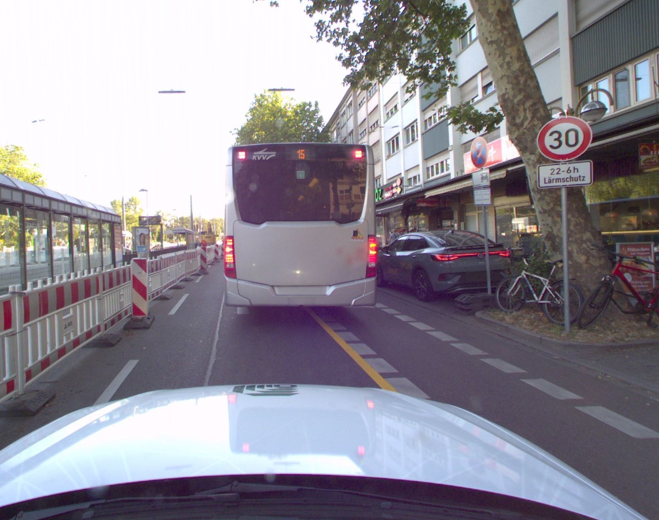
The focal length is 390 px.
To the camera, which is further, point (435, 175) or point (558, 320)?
point (435, 175)

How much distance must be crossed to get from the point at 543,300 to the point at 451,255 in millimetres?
2134

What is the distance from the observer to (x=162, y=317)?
7.12 metres

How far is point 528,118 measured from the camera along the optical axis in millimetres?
6513

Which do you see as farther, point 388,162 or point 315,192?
point 388,162

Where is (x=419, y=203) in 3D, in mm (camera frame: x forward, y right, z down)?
(21390, 4435, -2952)

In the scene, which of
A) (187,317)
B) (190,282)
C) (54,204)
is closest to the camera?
(187,317)

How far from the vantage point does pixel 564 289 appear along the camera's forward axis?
21.9ft

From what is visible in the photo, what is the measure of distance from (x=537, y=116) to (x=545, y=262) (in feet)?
7.34

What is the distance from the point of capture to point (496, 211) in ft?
59.3

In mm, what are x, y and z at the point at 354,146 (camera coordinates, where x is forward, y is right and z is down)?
(6551, 373, -1861)

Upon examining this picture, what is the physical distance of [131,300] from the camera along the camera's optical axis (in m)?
6.65

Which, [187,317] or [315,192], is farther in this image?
[187,317]

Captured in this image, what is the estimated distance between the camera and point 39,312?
11.8 ft

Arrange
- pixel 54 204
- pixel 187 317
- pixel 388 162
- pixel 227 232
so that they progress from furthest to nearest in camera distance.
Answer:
pixel 388 162 → pixel 54 204 → pixel 187 317 → pixel 227 232

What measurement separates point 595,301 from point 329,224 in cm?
387

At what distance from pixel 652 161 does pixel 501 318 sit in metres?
5.68

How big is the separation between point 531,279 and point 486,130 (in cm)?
267

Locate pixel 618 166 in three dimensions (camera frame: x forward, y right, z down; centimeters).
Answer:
(1225, 773, -258)

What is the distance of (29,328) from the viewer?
11.1 ft

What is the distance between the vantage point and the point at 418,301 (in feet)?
31.5

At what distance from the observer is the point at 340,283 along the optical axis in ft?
21.5

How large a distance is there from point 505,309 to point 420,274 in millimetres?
2332
